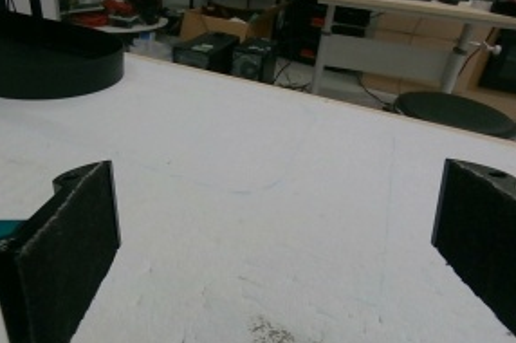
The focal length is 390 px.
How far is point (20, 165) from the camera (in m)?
0.25
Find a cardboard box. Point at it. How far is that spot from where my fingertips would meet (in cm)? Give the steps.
Where the fingertips would meet: pixel (265, 188), depth ≈ 11.2 cm
Cardboard box: pixel (246, 24), depth ≈ 244.9 cm
Forward = object depth - fingertip depth = 244.9 - 11.2 = 233.7 cm
Right of the fingertips ≈ 6.7 cm
Down from the fingertips ≈ -88.9 cm
Distance = √(forward² + right² + down²) = √(233.7² + 6.7² + (-88.9)²) = 250.1 cm
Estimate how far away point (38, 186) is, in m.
0.23
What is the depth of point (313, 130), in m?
0.34
